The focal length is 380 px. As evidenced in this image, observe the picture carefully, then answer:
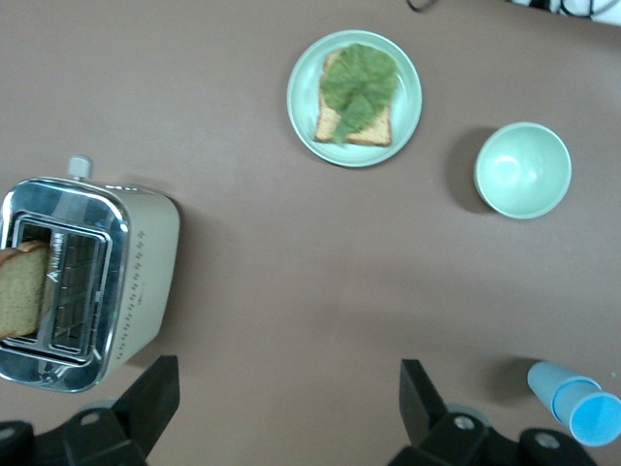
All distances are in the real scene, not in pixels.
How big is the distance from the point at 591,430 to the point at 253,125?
64.7 centimetres

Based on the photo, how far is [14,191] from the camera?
0.42 meters

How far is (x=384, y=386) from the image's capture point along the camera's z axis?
620mm

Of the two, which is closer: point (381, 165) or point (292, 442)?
point (381, 165)

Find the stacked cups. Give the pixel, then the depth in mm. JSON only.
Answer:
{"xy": [578, 403], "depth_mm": 494}

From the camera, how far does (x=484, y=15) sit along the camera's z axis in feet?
1.87

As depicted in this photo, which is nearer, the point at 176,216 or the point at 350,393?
the point at 176,216

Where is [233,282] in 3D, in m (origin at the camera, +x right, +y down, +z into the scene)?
(-0.130, 0.074, 0.611)

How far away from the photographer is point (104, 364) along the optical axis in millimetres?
446

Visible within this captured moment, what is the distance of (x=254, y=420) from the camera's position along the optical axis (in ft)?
2.07

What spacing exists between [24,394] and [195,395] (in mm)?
289

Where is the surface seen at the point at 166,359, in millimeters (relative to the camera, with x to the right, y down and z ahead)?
(-56, 47, 142)

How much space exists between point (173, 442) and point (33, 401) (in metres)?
0.24

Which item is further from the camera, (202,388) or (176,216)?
(202,388)

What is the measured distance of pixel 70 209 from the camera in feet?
1.39

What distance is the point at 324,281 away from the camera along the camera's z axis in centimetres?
60.8

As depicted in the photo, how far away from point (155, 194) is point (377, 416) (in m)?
0.50

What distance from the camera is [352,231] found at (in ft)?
1.97
